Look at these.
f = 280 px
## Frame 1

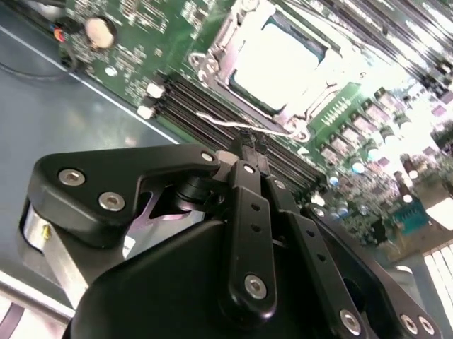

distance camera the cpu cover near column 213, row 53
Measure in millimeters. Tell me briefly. Roughly 183 millimetres.
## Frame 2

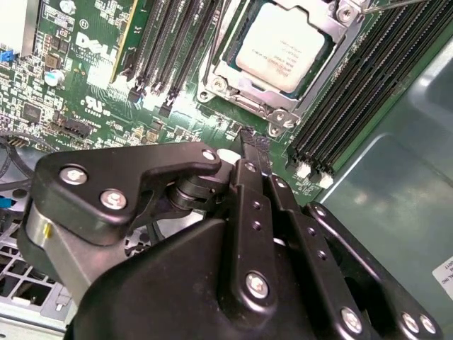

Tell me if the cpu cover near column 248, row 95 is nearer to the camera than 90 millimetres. no
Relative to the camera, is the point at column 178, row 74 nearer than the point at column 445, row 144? no
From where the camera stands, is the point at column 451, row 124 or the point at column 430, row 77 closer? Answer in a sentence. The point at column 451, row 124 is closer to the camera.
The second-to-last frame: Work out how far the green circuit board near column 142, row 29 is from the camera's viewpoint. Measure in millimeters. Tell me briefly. Approximately 191 millimetres.
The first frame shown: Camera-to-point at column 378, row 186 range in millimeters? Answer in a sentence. The camera is 215 millimetres from the point at column 378, row 186.
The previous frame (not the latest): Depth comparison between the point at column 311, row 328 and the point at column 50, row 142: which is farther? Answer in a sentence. That would be the point at column 50, row 142.
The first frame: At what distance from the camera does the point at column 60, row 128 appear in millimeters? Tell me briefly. 181 millimetres or so.
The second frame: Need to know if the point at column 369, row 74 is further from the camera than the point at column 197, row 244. yes
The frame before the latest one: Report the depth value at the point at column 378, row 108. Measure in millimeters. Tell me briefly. Somewhere near 177 millimetres.
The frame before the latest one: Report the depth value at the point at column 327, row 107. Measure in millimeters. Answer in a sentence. I'd say 191 millimetres.
